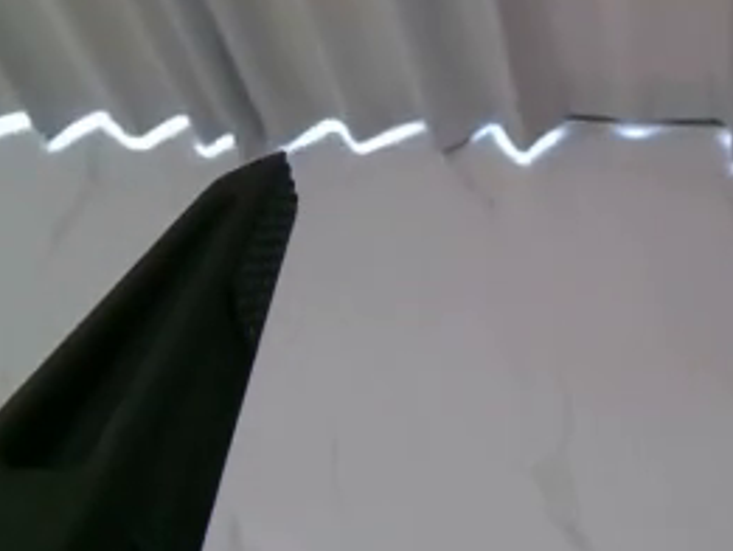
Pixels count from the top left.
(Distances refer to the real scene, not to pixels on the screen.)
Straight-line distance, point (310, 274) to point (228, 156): 14.5 in.
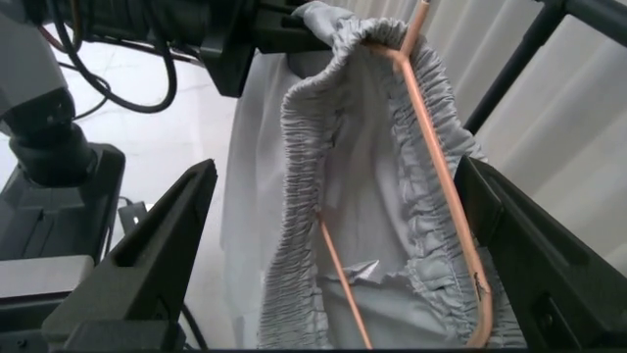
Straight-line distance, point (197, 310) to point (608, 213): 50.2 in.
